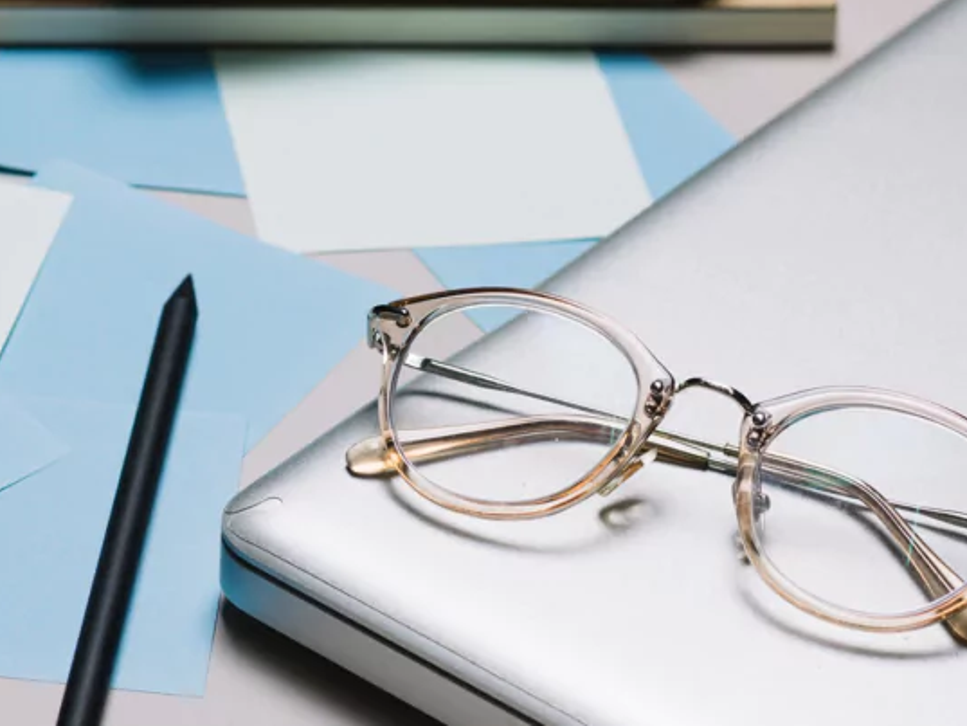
Measured from the camera, the black pencil located at (130,512) is 469 millimeters away.
The depth at pixel (890,426) is 450 millimeters.
Between pixel (611,54) and pixel (454,503), the one closer to the camera is pixel (454,503).
The depth at pixel (596,40) is 595 millimeters.
